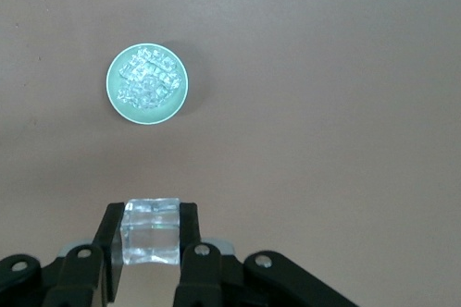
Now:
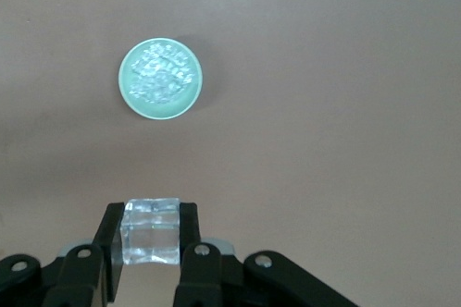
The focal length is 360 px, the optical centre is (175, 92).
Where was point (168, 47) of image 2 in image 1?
[156, 52]
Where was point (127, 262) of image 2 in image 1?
on the gripper
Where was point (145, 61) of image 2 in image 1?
[133, 66]
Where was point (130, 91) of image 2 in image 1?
[118, 96]
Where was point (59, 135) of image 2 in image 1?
[48, 139]
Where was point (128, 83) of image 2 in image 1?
[115, 88]
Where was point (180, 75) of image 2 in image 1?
[167, 80]
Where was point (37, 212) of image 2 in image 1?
[26, 216]
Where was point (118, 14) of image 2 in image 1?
[106, 19]
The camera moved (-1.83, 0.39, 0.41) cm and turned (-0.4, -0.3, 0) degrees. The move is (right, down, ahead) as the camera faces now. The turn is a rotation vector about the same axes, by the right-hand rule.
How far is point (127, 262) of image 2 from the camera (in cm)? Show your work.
In image 1: it moves with the camera, so can't triangulate
Estimated depth ~ 14.8 cm
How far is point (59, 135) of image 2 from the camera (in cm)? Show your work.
In image 1: (48, 139)
Lens distortion: small
With the camera's turn undone = (48, 139) rotated by (0.4, 0.3, 0) degrees = (50, 136)
Disparity in x = 50 - 59 = -9 px, too small to triangulate
Estimated depth ~ 65.5 cm
